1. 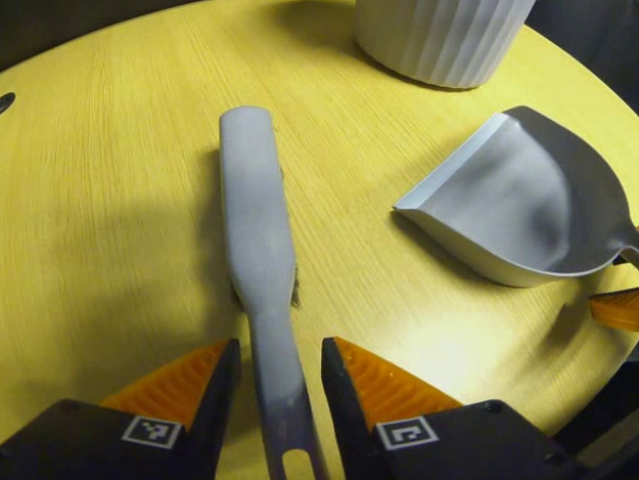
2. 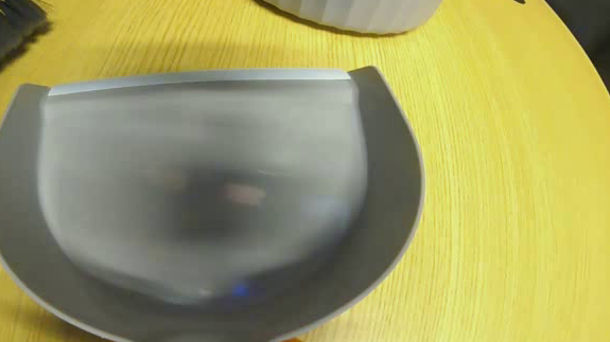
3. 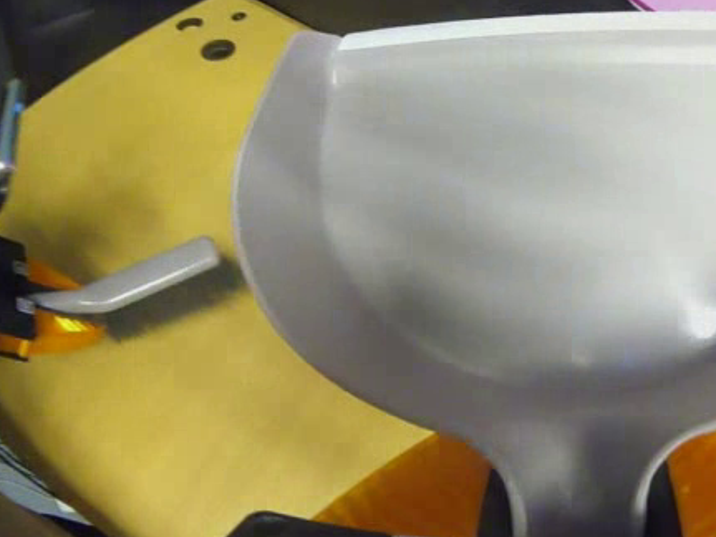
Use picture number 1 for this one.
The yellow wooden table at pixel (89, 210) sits 0.20 m from the camera.
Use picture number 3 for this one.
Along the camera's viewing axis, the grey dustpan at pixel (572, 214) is 0.15 m out.
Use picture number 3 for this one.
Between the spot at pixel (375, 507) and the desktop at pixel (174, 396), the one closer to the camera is the spot at pixel (375, 507).
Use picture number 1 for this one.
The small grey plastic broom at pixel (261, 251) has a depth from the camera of 0.15 m.
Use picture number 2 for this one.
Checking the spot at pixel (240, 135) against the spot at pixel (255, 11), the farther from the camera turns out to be the spot at pixel (255, 11).
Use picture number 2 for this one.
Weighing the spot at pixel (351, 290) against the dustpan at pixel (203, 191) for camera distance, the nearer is the spot at pixel (351, 290).
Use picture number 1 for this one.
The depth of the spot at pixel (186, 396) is 0.09 m.
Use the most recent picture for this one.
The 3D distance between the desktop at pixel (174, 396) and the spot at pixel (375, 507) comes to 0.40 m.
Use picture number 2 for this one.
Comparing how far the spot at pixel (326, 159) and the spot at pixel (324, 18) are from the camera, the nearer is the spot at pixel (326, 159).
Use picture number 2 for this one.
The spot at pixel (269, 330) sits 0.11 m from the camera.
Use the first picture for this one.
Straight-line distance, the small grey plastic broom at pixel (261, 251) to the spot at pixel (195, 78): 0.24 m.
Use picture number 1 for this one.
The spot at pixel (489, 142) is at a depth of 0.26 m.
